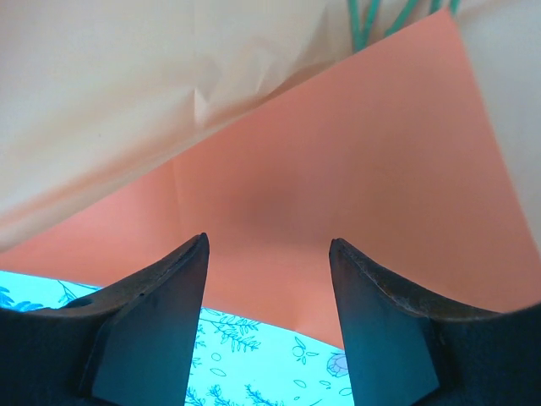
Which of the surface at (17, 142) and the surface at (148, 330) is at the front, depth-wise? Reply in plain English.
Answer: Between the surface at (17, 142) and the surface at (148, 330), the one more in the foreground is the surface at (148, 330).
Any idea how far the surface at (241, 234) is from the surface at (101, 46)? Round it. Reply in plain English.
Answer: Measured in 3D, the distance from the surface at (241, 234) to the surface at (101, 46) is 14 centimeters.
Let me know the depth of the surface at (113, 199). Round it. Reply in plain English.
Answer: In this image, the depth of the surface at (113, 199) is roughly 21 centimeters.
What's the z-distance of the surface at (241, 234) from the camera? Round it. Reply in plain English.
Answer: Relative to the camera, the surface at (241, 234) sits at a depth of 21 centimeters.
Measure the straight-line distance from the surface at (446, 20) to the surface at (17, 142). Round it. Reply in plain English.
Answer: Measured point to point, the surface at (446, 20) and the surface at (17, 142) are 27 centimeters apart.
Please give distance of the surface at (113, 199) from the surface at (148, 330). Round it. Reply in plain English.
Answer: The distance from the surface at (113, 199) to the surface at (148, 330) is 16 centimeters.
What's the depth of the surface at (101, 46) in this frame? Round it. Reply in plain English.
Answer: The distance from the camera to the surface at (101, 46) is 20 centimeters.
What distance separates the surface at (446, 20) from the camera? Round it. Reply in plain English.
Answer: The distance from the camera to the surface at (446, 20) is 18 centimeters.
